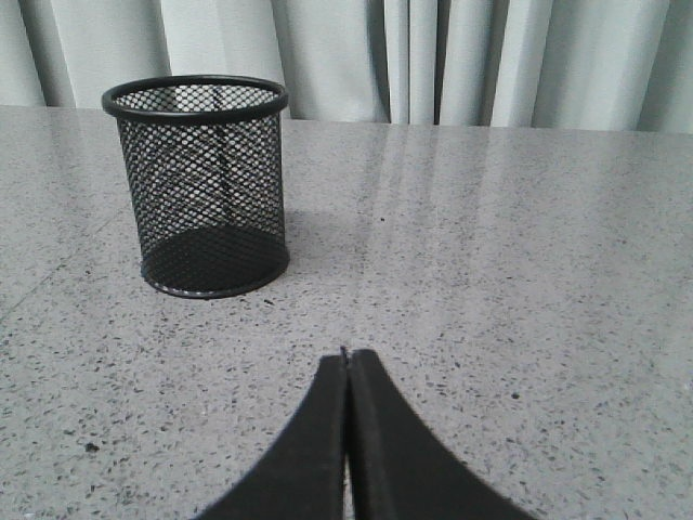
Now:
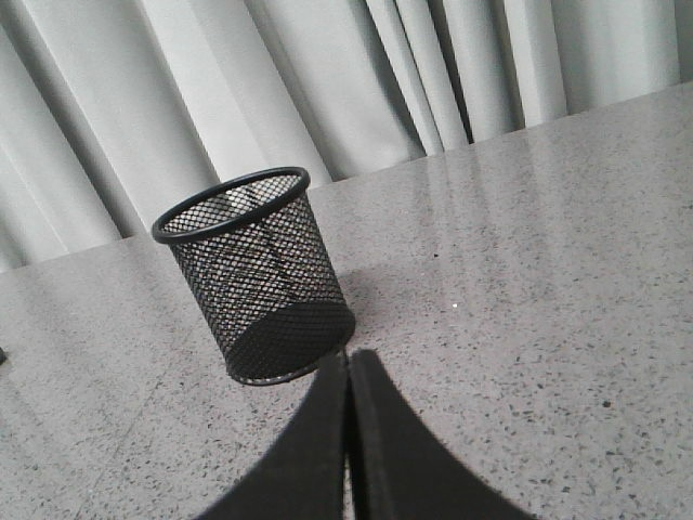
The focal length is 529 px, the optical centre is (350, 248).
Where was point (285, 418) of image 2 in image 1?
[196, 334]
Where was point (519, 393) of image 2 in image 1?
[436, 366]
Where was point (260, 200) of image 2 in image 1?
[225, 107]
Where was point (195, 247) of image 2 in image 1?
[149, 130]
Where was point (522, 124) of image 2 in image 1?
[486, 121]
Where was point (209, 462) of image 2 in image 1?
[104, 357]
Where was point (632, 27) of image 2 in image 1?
[614, 64]
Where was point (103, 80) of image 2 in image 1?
out of view
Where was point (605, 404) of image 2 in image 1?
[514, 396]
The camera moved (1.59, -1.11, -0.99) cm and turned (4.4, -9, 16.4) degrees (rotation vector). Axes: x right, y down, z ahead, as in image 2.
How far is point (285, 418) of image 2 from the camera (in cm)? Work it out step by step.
In image 1: (196, 334)
Lens distortion: small
Without the rotation = (196, 334) rotated by (-4.4, 9, -16.4) degrees = (315, 401)
Disparity in x = 315 - 285 = 30 px
Pixels from centre = 315 - 350 = -35 px
Depth = (focal length * move right - pixels from centre * move ahead) / disparity = (529 * 1.59 - (-35) * (-0.99)) / 30 = (841.11 - 34.65) / 30 = 806.46 / 30 = 26.9 cm
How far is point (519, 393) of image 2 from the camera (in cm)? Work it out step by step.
In image 1: (436, 366)
Lens distortion: small
Without the rotation = (436, 366) rotated by (-4.4, 9, -16.4) degrees = (564, 372)
Disparity in x = 564 - 519 = 45 px
Pixels from centre = 564 - 350 = 214 px
Depth = (focal length * move right - pixels from centre * move ahead) / disparity = (529 * 1.59 - 214 * (-0.99)) / 45 = (841.11 - (-211.86)) / 45 = 1052.97 / 45 = 23.4 cm
